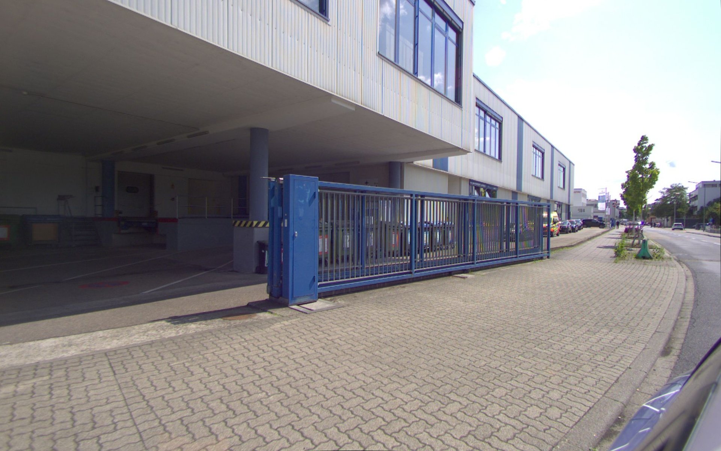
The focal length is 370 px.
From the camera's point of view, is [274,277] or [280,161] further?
[280,161]

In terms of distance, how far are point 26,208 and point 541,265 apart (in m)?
22.3

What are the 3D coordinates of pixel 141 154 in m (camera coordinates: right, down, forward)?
(-9.49, -2.83, 16.53)

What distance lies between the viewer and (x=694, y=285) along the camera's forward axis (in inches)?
361

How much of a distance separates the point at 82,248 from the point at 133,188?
550 cm

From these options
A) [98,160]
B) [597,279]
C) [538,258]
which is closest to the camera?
[597,279]

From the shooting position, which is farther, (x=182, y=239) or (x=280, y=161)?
(x=280, y=161)

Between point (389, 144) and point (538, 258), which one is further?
point (389, 144)

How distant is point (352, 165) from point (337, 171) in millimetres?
1551

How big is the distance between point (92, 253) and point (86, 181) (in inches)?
234

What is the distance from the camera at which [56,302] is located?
686cm

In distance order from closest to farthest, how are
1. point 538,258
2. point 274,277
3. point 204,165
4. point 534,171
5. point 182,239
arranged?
point 274,277
point 538,258
point 182,239
point 204,165
point 534,171

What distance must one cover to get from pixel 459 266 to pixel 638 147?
20003mm

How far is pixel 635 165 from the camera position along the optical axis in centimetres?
2303

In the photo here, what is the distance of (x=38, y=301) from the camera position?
6.89 metres

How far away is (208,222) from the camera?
17772mm

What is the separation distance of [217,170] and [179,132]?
36.1 ft

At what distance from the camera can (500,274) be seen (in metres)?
9.73

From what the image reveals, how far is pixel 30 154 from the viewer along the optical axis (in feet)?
57.9

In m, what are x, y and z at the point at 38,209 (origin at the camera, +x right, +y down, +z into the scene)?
(-15.25, -0.53, 17.92)

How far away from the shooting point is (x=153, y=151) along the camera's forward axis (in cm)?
1563

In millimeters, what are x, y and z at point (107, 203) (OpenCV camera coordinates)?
(-12349, -834, 18596)

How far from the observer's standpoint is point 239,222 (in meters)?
11.2
